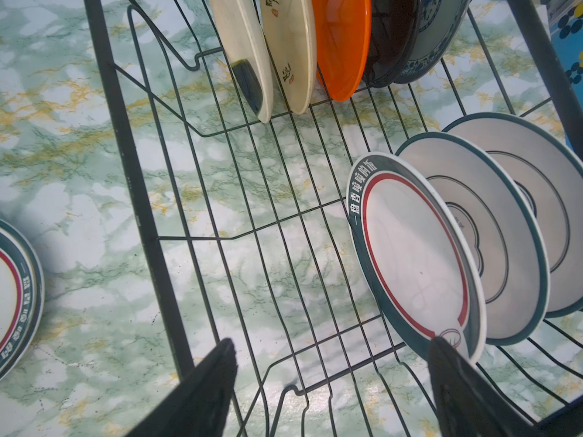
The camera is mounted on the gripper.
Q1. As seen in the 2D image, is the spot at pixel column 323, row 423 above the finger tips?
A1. Nope.

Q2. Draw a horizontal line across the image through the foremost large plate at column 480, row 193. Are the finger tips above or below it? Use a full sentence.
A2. The finger tips appear below the foremost large plate at column 480, row 193 in the image.

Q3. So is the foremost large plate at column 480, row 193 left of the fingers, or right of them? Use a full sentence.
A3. The lateral correction needed for the foremost large plate at column 480, row 193 is to the right.

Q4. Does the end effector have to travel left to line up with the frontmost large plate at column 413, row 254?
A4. nope

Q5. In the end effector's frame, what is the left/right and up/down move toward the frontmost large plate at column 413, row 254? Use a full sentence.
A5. It's 7.3 centimeters to the right and 3.7 centimeters down in the gripper's frame.

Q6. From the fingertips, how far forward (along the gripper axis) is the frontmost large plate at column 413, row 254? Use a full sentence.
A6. The frontmost large plate at column 413, row 254 lies ahead of the gripper tips, along the gripper axis, by 11.1 centimeters.

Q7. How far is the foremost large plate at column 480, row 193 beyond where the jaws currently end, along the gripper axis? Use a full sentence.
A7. Projected onto the approach axis, the distance from the fingertips to the foremost large plate at column 480, row 193 comes to 11.0 centimeters.

